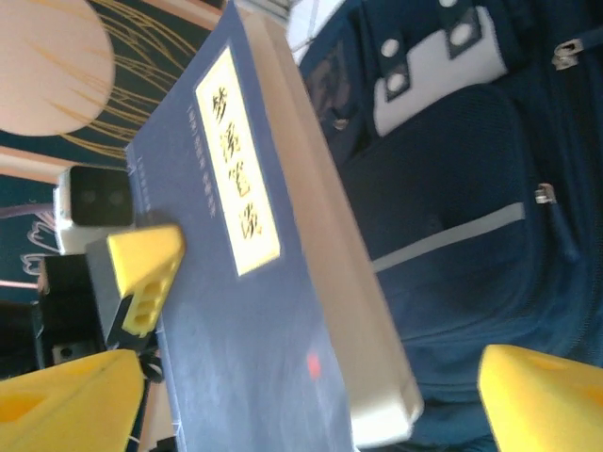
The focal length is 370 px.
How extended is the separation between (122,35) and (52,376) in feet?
2.40

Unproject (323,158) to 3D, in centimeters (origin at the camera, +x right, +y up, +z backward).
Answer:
(0.9, 2.9, -15.3)

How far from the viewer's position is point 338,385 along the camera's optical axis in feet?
0.38

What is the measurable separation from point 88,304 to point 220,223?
11.5cm

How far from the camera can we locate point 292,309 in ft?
0.43

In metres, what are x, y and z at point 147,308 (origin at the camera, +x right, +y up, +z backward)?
(-0.082, -0.042, -0.197)

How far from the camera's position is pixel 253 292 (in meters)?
0.15

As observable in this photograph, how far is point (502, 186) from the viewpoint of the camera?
207mm

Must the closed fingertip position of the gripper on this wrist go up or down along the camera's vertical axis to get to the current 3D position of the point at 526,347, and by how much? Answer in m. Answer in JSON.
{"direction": "down", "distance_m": 0.027}

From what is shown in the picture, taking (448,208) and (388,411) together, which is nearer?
(388,411)

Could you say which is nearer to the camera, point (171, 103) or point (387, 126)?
point (171, 103)

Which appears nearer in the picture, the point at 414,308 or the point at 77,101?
the point at 414,308

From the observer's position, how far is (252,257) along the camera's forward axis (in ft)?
0.49

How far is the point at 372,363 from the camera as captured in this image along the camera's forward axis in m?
0.13

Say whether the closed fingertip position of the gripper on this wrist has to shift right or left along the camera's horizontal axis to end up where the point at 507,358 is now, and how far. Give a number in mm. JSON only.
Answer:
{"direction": "right", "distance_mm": 43}

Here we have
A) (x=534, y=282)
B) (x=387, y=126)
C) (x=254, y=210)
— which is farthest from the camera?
(x=387, y=126)

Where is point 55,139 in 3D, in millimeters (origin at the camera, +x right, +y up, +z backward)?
(-412, 151, -617)

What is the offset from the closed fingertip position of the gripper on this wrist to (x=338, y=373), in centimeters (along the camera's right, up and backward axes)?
(1.0, -1.1, -2.4)

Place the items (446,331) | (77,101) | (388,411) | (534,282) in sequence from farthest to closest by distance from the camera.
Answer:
(77,101), (446,331), (534,282), (388,411)

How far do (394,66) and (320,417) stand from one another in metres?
0.28

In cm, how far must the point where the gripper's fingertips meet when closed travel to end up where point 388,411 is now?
5.1

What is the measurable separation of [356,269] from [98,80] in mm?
680

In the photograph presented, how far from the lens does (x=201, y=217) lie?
0.575ft

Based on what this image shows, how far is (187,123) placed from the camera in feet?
0.60

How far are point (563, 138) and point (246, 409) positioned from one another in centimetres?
20.5

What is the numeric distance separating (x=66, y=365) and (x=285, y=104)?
11.9cm

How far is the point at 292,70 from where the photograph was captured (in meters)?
0.16
